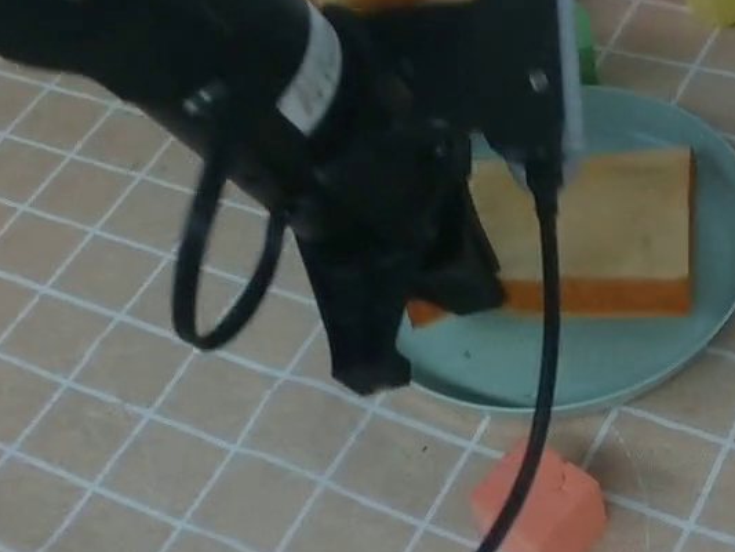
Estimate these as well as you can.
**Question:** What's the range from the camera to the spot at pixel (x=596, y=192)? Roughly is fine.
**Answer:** 53 centimeters.

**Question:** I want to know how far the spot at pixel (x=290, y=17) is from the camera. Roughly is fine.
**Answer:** 37 centimeters.

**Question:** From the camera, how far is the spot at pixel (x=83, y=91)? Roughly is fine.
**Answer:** 75 centimeters.

